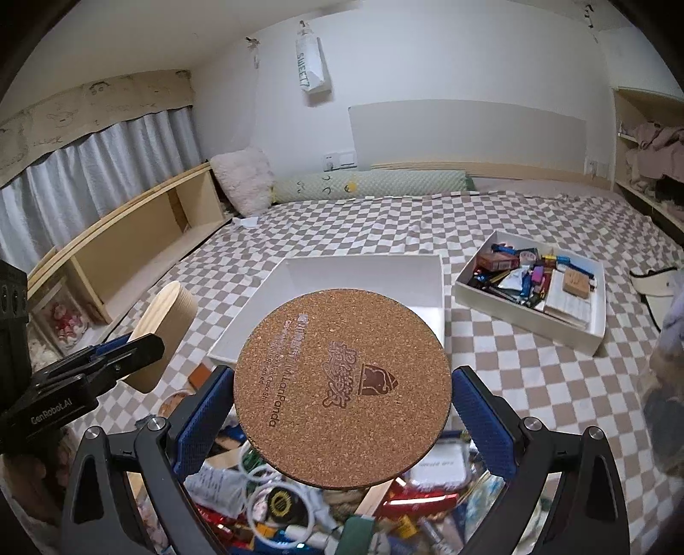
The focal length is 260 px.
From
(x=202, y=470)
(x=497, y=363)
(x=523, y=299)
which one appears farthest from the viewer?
(x=523, y=299)

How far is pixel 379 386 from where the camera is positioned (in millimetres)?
101

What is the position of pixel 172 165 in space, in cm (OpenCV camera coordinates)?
(-87.1, -65.0, 100.7)

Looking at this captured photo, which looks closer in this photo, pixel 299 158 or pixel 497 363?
pixel 497 363

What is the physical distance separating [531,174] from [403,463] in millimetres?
1341

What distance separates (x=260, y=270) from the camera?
2.371ft

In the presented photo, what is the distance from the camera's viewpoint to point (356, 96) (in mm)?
920

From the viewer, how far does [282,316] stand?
123 millimetres

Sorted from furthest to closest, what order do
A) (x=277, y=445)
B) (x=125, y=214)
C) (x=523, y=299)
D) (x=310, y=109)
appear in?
(x=310, y=109)
(x=125, y=214)
(x=523, y=299)
(x=277, y=445)

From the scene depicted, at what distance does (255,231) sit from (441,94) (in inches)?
38.31

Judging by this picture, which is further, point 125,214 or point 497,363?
point 125,214

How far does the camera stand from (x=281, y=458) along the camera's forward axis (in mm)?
81

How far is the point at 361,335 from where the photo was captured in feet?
0.38

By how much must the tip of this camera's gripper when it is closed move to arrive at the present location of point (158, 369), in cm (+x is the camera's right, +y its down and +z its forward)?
(-13.2, 1.7, 1.8)

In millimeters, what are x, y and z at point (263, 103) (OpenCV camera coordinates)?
(-398, -937, 1002)

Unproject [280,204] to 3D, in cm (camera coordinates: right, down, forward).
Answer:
(-29.8, -41.8, 115.7)

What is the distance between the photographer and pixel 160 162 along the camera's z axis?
93.2 cm

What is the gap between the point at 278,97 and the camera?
3.197ft

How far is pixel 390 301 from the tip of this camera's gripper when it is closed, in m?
0.04

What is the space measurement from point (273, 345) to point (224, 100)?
149.6cm

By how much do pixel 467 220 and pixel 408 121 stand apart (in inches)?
22.07

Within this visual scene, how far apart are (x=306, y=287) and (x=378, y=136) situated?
867 mm

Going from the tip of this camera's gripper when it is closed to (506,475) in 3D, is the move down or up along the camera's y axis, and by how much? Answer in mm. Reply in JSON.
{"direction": "down", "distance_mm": 20}

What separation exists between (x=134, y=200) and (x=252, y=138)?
0.74 meters

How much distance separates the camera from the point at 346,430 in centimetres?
9.0

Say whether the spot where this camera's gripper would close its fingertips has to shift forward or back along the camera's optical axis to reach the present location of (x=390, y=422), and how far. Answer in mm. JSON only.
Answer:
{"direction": "back", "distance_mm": 38}

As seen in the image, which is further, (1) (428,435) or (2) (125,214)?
(2) (125,214)
